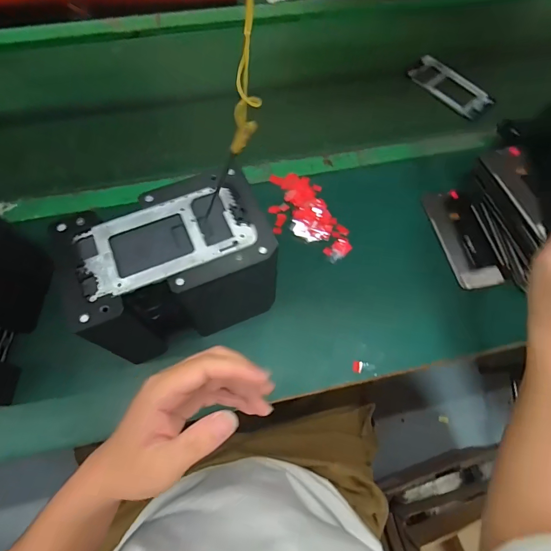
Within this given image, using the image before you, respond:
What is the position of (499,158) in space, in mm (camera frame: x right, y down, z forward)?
(314, -164, 505)

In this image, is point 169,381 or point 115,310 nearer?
point 169,381

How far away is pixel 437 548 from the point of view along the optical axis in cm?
52.5

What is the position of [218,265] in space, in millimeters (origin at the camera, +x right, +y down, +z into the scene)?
(-50, -9, 319)

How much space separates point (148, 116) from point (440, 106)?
1.656ft

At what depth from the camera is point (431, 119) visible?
635 mm

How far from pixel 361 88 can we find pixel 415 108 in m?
0.103

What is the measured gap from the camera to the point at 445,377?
3.702 feet

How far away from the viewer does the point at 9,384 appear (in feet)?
1.347

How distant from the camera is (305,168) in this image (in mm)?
563

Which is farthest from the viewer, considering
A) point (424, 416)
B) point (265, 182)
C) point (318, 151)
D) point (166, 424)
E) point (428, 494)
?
point (424, 416)

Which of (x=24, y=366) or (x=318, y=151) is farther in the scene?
(x=318, y=151)

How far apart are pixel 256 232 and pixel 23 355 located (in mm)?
330

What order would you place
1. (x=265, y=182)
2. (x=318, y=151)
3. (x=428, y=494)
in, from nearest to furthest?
(x=265, y=182) < (x=318, y=151) < (x=428, y=494)

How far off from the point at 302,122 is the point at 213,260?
414 mm

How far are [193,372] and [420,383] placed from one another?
1068mm

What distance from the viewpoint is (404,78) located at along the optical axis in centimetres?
65.7

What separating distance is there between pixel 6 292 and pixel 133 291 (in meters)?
0.201

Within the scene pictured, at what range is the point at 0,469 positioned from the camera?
108.6 cm

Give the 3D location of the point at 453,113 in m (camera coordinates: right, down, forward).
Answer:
(0.312, -0.285, 0.633)

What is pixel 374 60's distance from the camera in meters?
0.682

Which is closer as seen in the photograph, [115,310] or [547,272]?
[115,310]

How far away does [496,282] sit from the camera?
48.5cm
